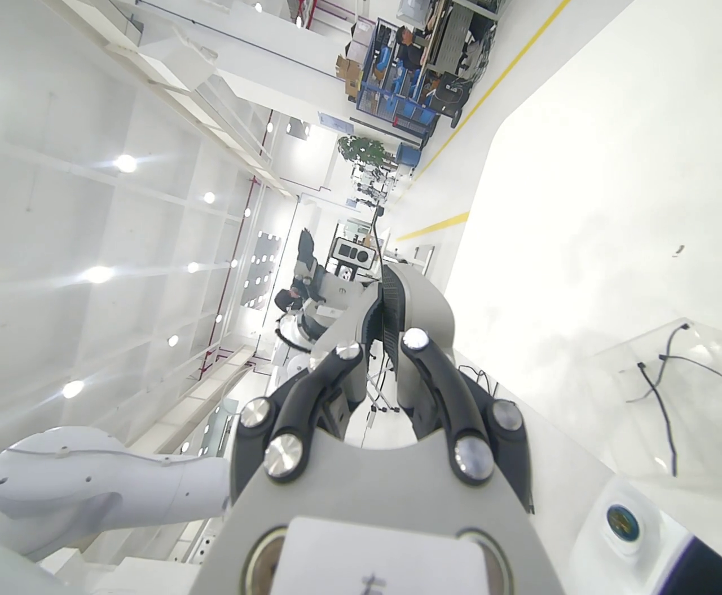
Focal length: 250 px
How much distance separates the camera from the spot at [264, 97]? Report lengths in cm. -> 403.8 centimeters or so.
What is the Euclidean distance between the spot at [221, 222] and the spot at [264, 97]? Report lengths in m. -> It comes to 3.440 meters.
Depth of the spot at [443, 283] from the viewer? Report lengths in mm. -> That's 2485 millimeters.
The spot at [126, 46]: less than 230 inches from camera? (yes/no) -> Yes
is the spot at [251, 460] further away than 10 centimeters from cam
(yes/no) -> No
